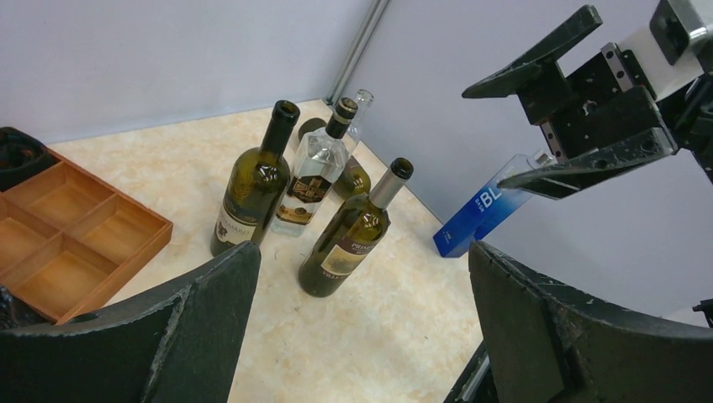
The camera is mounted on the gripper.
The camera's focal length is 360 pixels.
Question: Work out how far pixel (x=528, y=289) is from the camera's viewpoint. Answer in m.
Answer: Depth: 0.095 meters.

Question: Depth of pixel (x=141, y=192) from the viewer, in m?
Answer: Around 0.584 meters.

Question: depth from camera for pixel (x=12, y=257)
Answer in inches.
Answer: It's about 17.4 inches away.

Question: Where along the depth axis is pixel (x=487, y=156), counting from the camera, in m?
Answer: Somewhere near 0.854 meters.

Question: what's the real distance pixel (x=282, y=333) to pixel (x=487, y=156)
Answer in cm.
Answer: About 60.0 centimeters apart.

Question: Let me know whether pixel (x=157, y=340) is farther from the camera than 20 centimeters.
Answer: No

